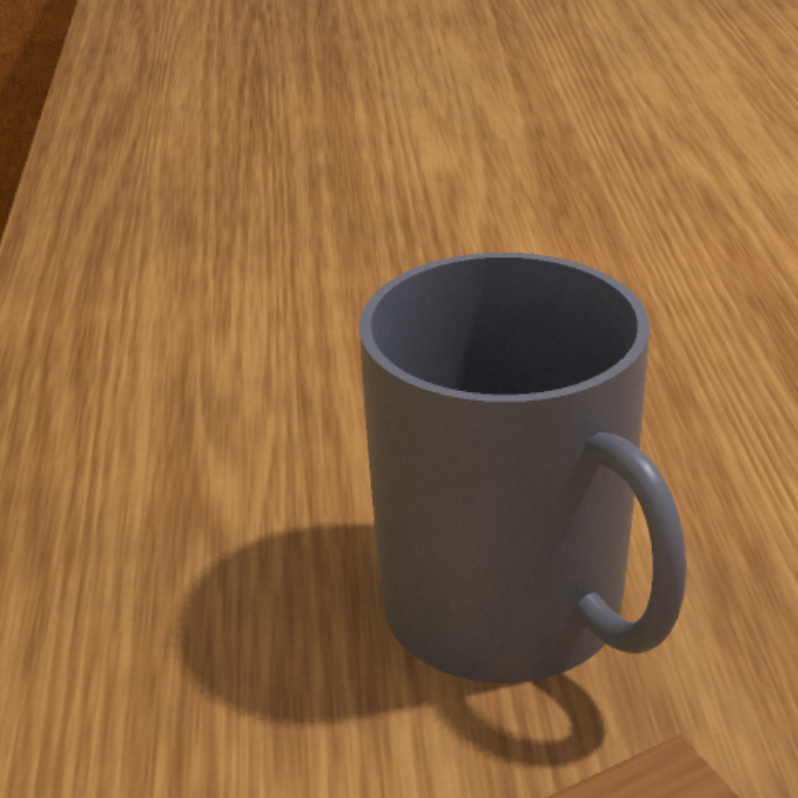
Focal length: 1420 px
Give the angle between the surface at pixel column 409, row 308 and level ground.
90°.
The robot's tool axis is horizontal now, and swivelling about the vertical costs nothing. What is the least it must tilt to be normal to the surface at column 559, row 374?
1°.
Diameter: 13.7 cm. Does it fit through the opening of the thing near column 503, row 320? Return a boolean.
False
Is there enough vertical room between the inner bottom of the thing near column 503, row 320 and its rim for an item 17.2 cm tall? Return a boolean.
False
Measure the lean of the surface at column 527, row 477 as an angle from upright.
1°.
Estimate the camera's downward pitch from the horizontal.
34°.
